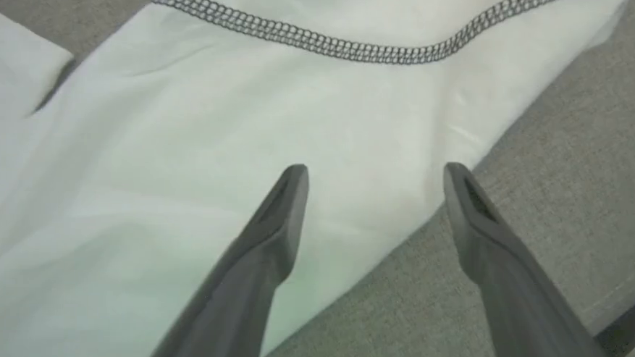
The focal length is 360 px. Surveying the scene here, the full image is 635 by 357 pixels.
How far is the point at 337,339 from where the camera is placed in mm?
152

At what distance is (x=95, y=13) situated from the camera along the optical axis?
0.482 ft

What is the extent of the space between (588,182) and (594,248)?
3.0cm

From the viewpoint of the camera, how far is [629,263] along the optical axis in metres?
0.147

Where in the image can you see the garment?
(306, 119)

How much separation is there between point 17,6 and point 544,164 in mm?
235

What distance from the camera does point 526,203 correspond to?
15.1 centimetres

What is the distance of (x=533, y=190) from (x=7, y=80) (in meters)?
0.228

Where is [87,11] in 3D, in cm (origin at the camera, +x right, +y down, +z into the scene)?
(-9.2, -6.7, 14.7)

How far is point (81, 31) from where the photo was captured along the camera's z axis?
0.482 feet

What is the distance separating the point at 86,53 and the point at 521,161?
0.189 meters

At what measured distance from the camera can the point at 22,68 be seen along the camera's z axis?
152mm

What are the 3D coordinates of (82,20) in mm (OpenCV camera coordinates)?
(-94, -63, 147)

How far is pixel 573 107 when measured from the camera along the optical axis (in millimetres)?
150

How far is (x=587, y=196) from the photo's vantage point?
0.149 metres
